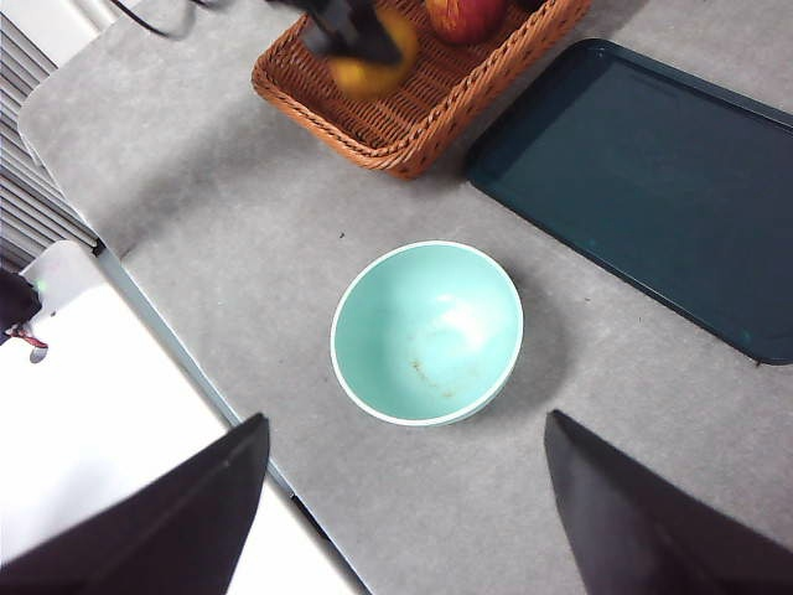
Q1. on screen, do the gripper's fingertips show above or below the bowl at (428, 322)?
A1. below

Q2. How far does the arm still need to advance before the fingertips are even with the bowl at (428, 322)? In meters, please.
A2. 0.256 m

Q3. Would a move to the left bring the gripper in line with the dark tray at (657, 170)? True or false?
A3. false

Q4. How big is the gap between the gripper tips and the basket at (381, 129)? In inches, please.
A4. 15.7 in

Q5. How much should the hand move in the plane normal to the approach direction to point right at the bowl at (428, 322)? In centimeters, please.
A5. 1.5 cm to the right and 8.8 cm down

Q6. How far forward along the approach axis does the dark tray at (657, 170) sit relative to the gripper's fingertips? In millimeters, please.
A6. 297 mm

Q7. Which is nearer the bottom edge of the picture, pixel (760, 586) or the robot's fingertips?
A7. pixel (760, 586)

